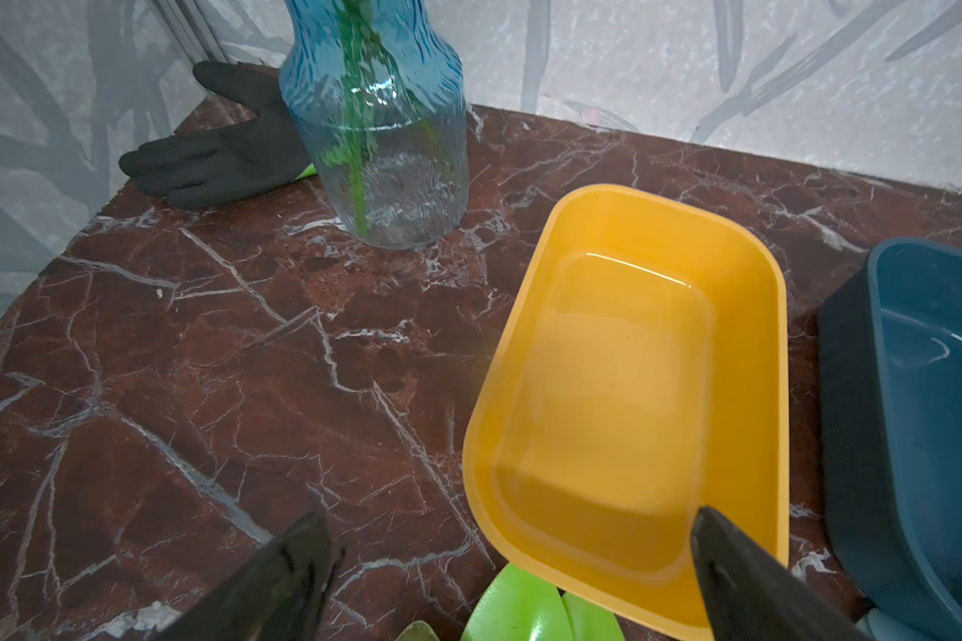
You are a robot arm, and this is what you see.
(1) The yellow box located at (778, 393): nearer than 100 millimeters to the end effector's fingertips? Answer yes or no.
Solution: no
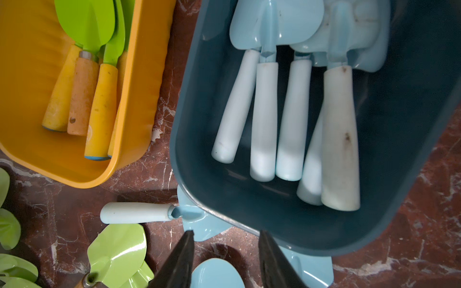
(2) The dark blue box located at (411, 125): nearer than 68 millimeters to the end effector's fingertips? Answer yes or no.
Solution: no
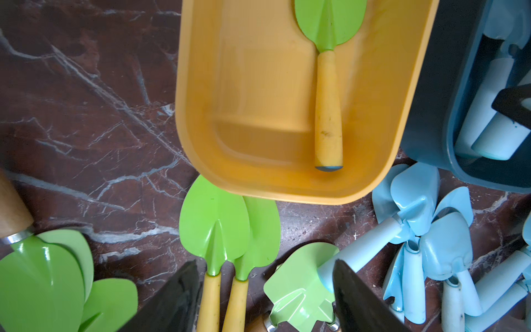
(3) The yellow box located at (184, 114): nearer than 39 millimeters to the end effector's fingertips? Answer yes or no.
Solution: no
